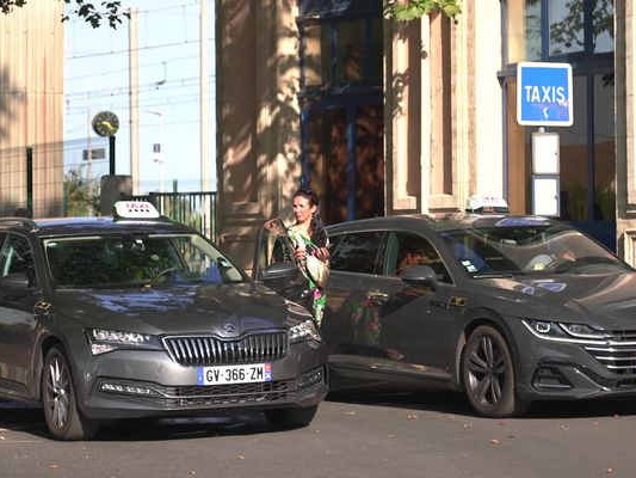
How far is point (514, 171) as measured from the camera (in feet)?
70.8

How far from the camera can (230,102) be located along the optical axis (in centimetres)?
2587

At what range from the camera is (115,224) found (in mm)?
12717

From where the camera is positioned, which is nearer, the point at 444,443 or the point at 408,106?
the point at 444,443

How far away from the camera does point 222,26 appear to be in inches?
1028

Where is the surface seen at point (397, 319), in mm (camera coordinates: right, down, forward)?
(606, 611, 13094)

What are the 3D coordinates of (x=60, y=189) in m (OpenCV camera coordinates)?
(-4.32, -0.83, 28.96)

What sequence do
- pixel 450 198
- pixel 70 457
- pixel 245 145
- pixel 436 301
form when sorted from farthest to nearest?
pixel 245 145 → pixel 450 198 → pixel 436 301 → pixel 70 457

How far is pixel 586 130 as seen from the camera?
66.8 ft

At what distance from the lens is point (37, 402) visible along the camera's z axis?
453 inches

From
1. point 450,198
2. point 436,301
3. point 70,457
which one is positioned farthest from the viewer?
point 450,198

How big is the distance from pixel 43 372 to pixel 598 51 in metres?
10.7

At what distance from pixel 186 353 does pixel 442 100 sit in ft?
37.8

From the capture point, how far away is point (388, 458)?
1012cm

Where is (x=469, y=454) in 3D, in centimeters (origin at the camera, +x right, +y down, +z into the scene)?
(90, 127, 1022)

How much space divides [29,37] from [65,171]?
6669mm

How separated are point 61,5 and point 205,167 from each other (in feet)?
38.1

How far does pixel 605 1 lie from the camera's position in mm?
20113

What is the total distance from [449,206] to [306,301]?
814 cm

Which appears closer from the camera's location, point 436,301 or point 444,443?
point 444,443

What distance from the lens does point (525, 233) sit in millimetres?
13408

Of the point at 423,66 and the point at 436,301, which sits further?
the point at 423,66

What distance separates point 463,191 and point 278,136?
13.6ft
